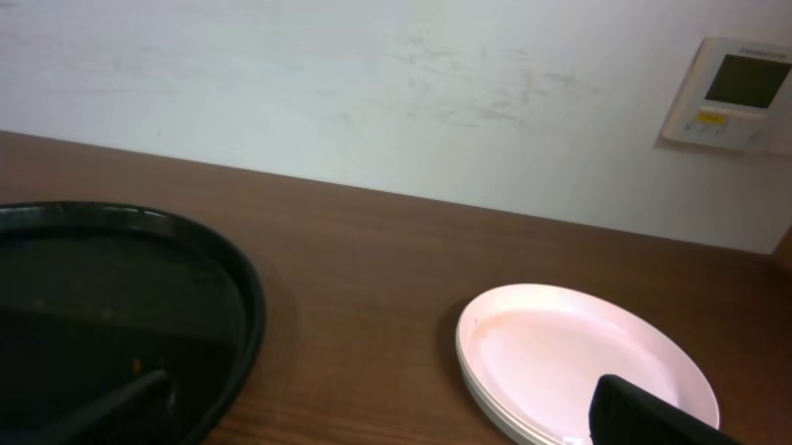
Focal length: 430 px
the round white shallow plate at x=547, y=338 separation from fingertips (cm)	33.2
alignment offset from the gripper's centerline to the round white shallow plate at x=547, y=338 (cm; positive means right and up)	(14.7, -17.2)
